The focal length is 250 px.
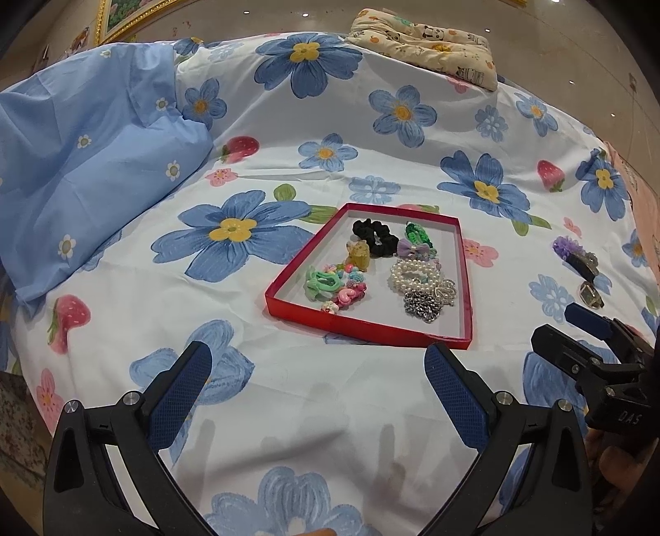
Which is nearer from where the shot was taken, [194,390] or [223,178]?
[194,390]

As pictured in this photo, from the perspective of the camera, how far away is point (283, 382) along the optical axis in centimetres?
15.4

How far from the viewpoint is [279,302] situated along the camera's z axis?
25.7 cm

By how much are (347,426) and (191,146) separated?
688 mm

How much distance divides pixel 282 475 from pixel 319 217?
402mm

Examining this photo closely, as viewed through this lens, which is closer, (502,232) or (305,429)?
(305,429)

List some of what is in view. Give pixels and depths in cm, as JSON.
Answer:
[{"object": "red tray", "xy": [371, 328], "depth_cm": 22.3}]

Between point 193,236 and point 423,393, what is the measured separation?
1.331 feet

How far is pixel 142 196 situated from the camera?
44.6 cm

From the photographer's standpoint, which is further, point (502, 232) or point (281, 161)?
point (281, 161)

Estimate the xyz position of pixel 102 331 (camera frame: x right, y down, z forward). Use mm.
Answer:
(-257, 72, 216)

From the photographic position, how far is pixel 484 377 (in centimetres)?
15.9

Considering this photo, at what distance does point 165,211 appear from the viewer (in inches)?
18.27

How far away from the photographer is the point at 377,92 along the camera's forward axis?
505 millimetres

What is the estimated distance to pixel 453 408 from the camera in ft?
0.248

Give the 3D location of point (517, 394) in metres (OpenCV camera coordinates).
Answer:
(0.166, 0.103, 0.144)

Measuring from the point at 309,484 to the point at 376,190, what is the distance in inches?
20.93

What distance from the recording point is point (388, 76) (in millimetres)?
483
